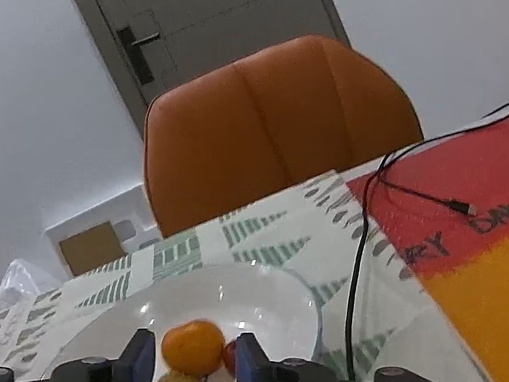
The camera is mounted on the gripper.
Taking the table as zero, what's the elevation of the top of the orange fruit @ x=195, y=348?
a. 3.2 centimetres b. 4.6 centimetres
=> b
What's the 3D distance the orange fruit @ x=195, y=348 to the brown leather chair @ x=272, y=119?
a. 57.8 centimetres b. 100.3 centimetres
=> a
